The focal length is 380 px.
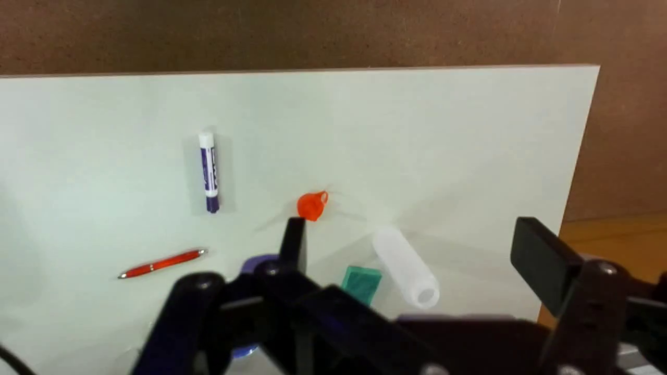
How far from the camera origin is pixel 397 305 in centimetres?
73.6

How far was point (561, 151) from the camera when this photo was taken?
67.3 centimetres

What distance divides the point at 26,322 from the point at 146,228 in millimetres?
242

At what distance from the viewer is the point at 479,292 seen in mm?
767

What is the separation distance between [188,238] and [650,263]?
1.716 meters

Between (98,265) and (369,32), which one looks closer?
(98,265)

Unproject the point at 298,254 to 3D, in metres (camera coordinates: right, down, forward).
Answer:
(-0.013, 0.022, 0.128)

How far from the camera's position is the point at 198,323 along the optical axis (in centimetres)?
9.1

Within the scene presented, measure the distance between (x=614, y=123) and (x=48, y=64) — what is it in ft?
7.000

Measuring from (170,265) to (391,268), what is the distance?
13.61 inches

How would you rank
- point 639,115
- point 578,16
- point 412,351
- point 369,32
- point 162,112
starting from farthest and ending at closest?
1. point 639,115
2. point 578,16
3. point 369,32
4. point 162,112
5. point 412,351

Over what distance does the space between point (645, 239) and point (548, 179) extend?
1367 millimetres

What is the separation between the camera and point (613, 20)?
1474 millimetres

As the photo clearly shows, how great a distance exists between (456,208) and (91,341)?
650 millimetres

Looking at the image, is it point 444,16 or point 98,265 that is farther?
point 444,16

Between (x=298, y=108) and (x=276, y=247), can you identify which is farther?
(x=276, y=247)

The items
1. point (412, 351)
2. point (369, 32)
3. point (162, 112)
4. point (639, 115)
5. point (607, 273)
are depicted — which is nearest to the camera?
point (412, 351)

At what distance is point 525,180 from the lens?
681 millimetres

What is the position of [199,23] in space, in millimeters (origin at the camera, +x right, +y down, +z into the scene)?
(-430, -519, 1197)

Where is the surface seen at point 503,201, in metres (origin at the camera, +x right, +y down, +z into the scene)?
(0.300, 0.022, 0.690)

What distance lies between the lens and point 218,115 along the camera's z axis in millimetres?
528

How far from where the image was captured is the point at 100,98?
19.29 inches

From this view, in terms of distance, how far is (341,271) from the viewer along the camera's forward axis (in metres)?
0.674
